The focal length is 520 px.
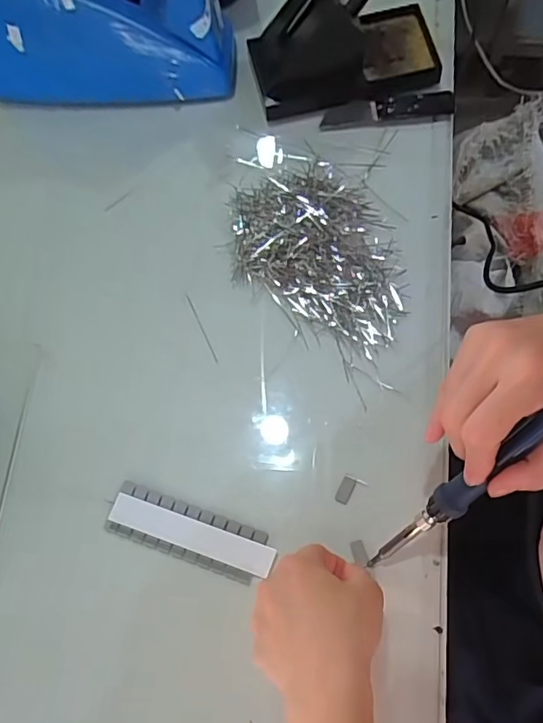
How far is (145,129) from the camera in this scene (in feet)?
1.743

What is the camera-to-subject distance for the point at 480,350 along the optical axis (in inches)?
11.10

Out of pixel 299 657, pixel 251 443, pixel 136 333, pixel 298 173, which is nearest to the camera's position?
pixel 299 657

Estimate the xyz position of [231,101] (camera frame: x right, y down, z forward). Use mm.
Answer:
(-29, -221, 534)

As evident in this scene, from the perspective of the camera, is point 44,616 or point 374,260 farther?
point 374,260

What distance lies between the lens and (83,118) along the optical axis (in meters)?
0.537

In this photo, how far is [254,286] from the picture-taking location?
0.453 metres

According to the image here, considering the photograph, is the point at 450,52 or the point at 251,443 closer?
the point at 251,443

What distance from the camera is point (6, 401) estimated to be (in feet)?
1.409

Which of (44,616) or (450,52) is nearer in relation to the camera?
(44,616)

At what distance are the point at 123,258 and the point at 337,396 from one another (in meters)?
0.211

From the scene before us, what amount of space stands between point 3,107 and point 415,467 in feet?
1.587

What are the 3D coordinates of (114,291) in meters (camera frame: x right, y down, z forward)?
(-0.121, -0.047, 0.455)

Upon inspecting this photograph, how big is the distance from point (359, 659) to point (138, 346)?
11.58 inches

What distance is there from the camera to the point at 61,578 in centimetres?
37.4

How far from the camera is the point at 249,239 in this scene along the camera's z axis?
0.467m

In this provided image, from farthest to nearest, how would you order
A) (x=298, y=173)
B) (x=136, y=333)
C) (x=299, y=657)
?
(x=298, y=173), (x=136, y=333), (x=299, y=657)

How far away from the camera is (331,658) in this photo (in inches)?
9.00

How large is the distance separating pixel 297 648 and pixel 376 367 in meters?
0.236

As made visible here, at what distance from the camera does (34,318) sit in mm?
451

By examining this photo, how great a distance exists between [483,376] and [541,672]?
276mm

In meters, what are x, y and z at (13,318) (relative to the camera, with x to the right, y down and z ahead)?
(-0.198, -0.024, 0.452)

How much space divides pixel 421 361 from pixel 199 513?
209 millimetres
